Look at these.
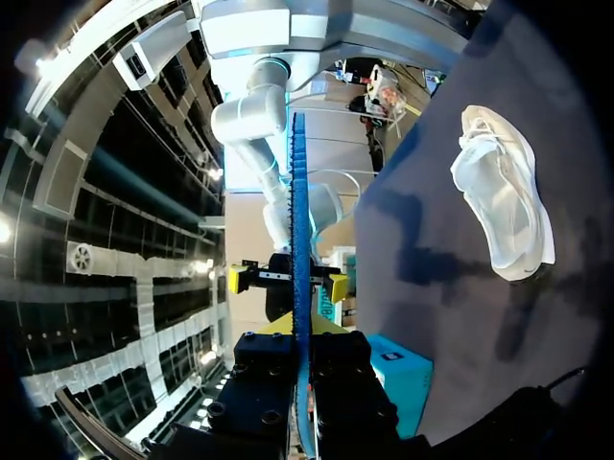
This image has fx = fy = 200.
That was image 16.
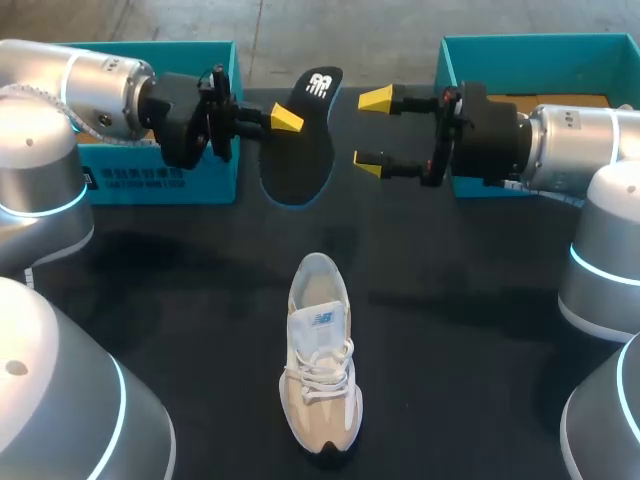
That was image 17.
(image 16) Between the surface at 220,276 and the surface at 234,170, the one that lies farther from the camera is the surface at 220,276.
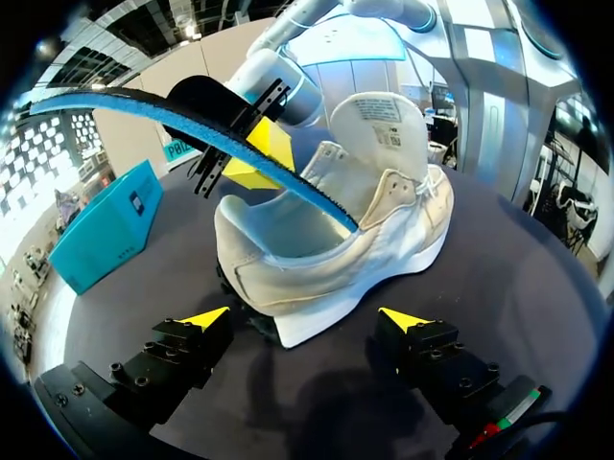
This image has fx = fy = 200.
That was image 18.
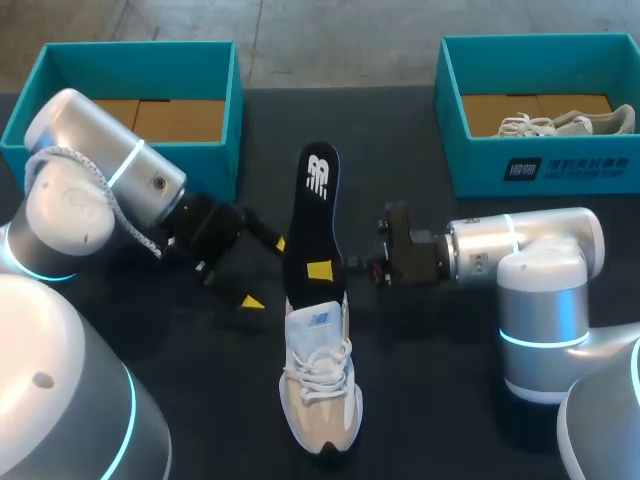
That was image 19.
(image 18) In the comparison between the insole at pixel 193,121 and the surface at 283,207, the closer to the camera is the insole at pixel 193,121.
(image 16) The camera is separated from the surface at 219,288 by 548 centimeters.
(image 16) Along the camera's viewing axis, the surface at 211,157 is 472 centimeters out.
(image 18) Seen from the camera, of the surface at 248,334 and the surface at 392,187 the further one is the surface at 248,334.
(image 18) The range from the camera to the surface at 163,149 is 126 centimeters.
